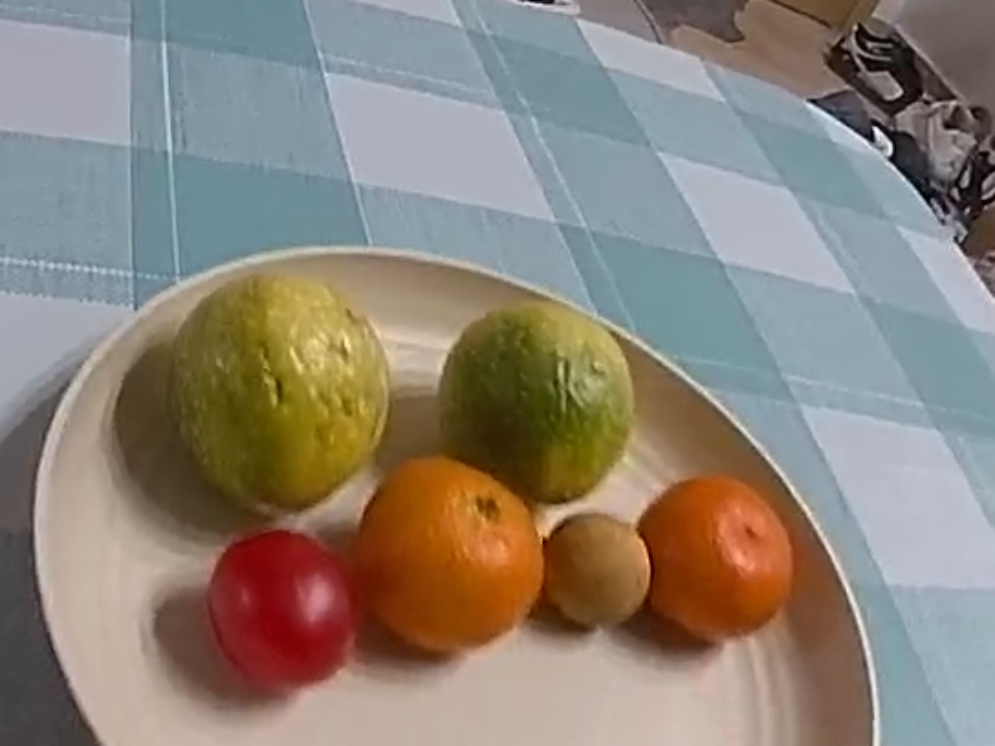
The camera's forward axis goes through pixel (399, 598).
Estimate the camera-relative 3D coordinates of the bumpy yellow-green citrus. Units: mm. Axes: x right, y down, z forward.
-23, -30, 252

